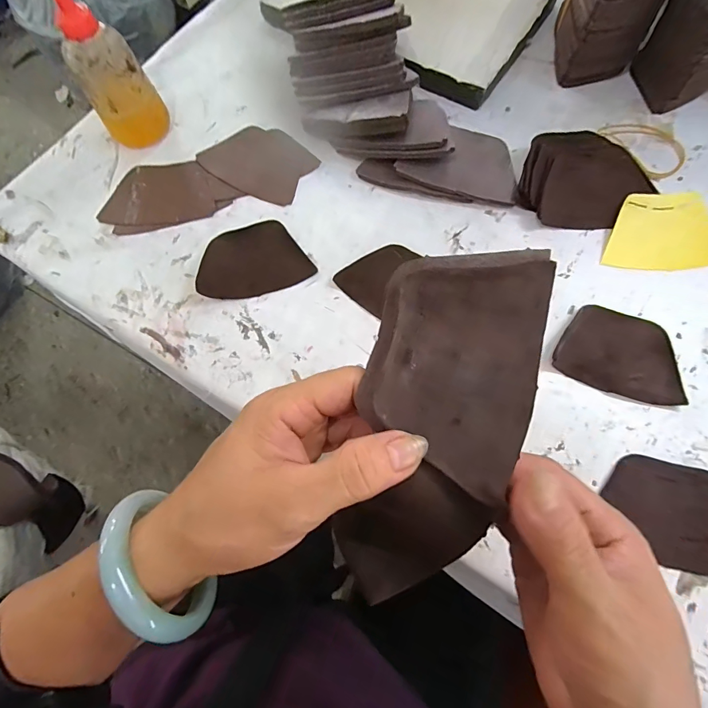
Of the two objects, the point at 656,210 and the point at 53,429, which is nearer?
the point at 656,210

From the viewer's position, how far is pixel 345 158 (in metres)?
0.414

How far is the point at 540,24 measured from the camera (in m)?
0.463

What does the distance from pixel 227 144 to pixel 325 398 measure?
38.1 cm

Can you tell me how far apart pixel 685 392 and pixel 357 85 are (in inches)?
16.00

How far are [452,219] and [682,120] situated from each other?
0.272 meters

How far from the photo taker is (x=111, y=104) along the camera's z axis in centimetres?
38.1

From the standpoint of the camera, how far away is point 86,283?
383 mm

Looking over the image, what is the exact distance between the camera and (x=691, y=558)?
0.920ft

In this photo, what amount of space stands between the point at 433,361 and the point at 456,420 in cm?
2.8

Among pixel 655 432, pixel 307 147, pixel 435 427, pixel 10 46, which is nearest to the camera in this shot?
pixel 435 427

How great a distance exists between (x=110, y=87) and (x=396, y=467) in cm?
43.8

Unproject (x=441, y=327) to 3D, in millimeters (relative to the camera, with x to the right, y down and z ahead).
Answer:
(40, -12, 178)

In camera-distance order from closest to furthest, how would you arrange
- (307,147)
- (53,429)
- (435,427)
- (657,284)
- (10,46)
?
(435,427) → (657,284) → (307,147) → (53,429) → (10,46)

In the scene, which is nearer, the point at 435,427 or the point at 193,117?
the point at 435,427

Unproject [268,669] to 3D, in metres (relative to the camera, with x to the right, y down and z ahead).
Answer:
(-0.065, 0.241, 0.303)

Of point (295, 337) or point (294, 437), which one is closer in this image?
point (294, 437)

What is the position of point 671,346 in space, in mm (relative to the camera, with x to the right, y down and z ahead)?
(263, -6, 329)

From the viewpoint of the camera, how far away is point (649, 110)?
1.377ft

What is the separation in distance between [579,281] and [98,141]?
518mm

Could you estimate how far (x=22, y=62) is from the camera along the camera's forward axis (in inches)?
59.25

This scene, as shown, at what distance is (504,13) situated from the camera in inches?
17.68

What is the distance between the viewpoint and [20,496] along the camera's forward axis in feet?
1.262
